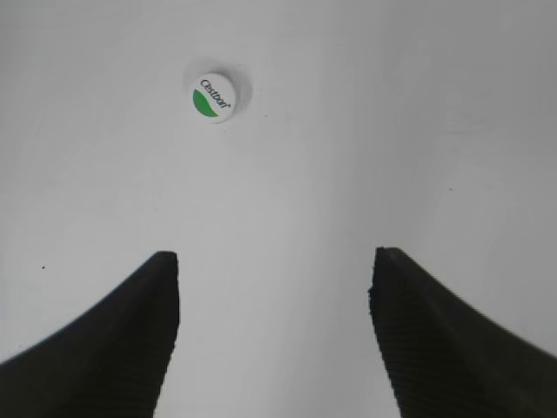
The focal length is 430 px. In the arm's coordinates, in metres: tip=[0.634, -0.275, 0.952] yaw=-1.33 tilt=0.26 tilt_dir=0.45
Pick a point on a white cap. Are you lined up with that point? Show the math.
White cap: at (211, 91)
Going straight down, the gripper lands at: (284, 189)
Error right in the image ≈ -0.045 m
Error up in the image ≈ 0.061 m
Image right, in the arm's axes = (cos(yaw), sin(yaw)) = (cos(-1.33), sin(-1.33)) = (0.238, -0.971)
Image up, in the arm's axes = (-sin(yaw), cos(yaw)) = (0.971, 0.238)
Move = error right × image right + error up × image up = -0.045 × (0.238, -0.971) + 0.061 × (0.971, 0.238) = (0.049, 0.058) m
Target = tip + move = (0.634, -0.275) + (0.049, 0.058) = (0.683, -0.217) m
Length of the move = √(0.049² + 0.058²) = 0.076 m
Lined up (within 0.02 m)? 0.076 ≥ 0.02, so no
